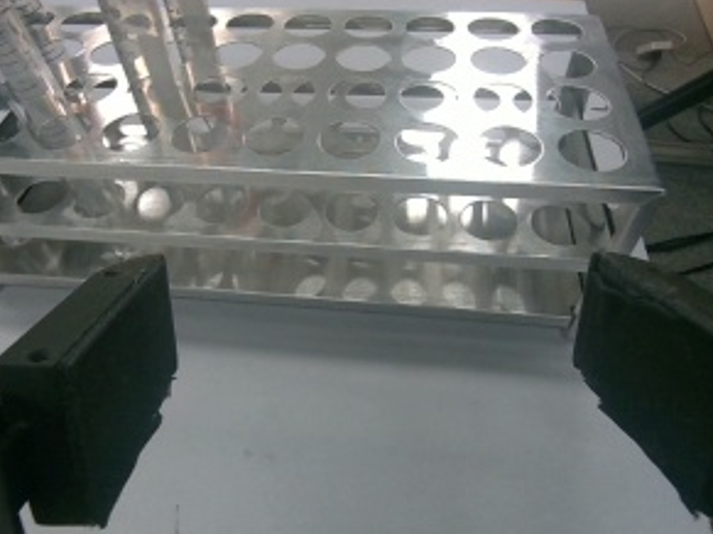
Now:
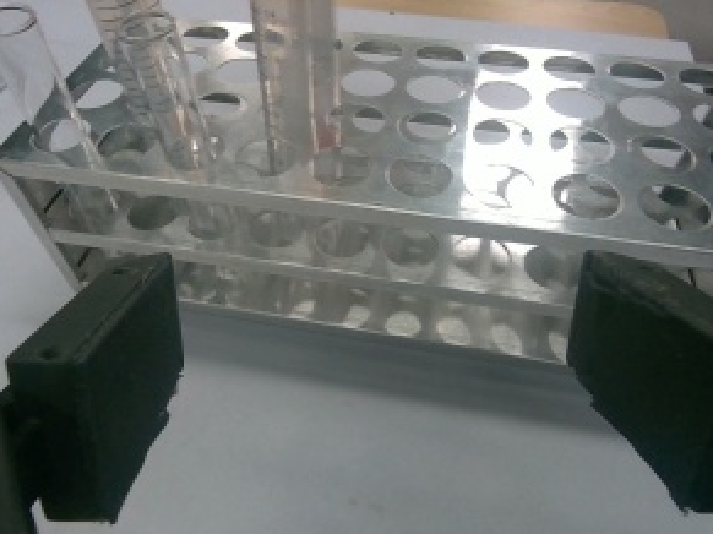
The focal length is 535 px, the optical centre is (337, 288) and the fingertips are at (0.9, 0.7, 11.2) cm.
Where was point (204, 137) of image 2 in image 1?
[88, 117]
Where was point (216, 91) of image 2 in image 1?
[93, 72]
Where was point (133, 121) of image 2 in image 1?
[7, 106]
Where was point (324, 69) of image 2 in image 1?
[204, 44]
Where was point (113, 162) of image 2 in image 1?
out of view
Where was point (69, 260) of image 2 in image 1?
out of view
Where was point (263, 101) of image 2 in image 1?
[130, 78]
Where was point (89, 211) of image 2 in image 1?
out of view
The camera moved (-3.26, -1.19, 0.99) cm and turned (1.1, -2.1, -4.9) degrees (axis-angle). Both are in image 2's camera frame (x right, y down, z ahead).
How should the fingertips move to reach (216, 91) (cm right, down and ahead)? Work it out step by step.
Match in image 1: (93, 72)
Lens distortion: small
Without the rotation = (93, 72) rotated by (-1.1, 2.1, 4.9) degrees = (136, 68)
Shift in x = 136 - 216 = -80 px
Pixels from centre = 136 - 337 = -201 px
Depth = (focal length * move right - pixels from centre * move ahead) / shift = (535 * (-3.26) - (-201) * 0.99) / (-80) = (-1744.1 - (-198.99)) / (-80) = -1545.11 / (-80) = 19.3 cm
Right of the camera = (x - centre x) * depth / focal length = (216 - 337) * 19.3 / 535 = -4.4 cm
Down from the camera = (y - centre y) * depth / focal length = (91 - 288) * 19.3 / 535 = -7.1 cm
Offset = (right, down, depth) - fingertips = (-4.4, -7.1, 19.3) - (0.9, 0.7, 11.2) = (-5.3, -7.8, 8.1) cm
If I closed now, would that point be between the fingertips? no
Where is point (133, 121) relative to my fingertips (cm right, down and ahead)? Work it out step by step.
Match in image 1: (7, 106)
Lens distortion: small
Without the rotation = (7, 106) rotated by (-1.1, 2.1, 4.9) degrees = (51, 95)
Shift in x = 51 - 133 = -82 px
Pixels from centre = 51 - 337 = -286 px
Depth = (focal length * move right - pixels from centre * move ahead) / shift = (535 * (-3.26) - (-286) * 0.99) / (-82) = (-1744.1 - (-283.14)) / (-82) = -1460.96 / (-82) = 17.8 cm
Right of the camera = (x - centre x) * depth / focal length = (133 - 337) * 17.8 / 535 = -6.8 cm
Down from the camera = (y - centre y) * depth / focal length = (121 - 288) * 17.8 / 535 = -5.6 cm
Offset = (right, down, depth) - fingertips = (-6.8, -5.6, 17.8) - (0.9, 0.7, 11.2) = (-7.7, -6.3, 6.6) cm
If I closed now, would that point be between the fingertips? no
